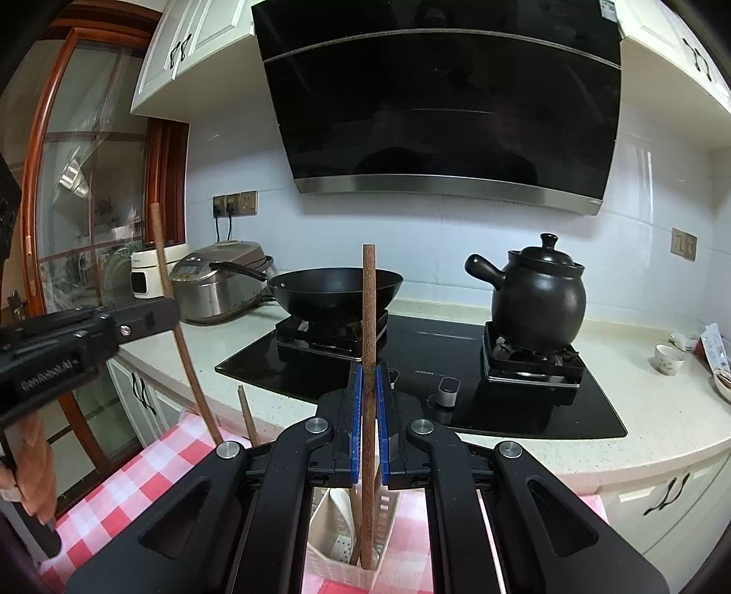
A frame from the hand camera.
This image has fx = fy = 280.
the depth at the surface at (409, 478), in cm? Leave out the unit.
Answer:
6.7
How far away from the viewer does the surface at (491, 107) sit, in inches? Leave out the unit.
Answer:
19.0
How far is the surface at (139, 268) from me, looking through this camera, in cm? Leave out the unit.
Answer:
79.6
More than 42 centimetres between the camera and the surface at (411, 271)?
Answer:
Yes.
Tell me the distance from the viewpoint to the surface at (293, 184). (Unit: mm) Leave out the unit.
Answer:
910
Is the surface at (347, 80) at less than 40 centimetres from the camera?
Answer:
No.
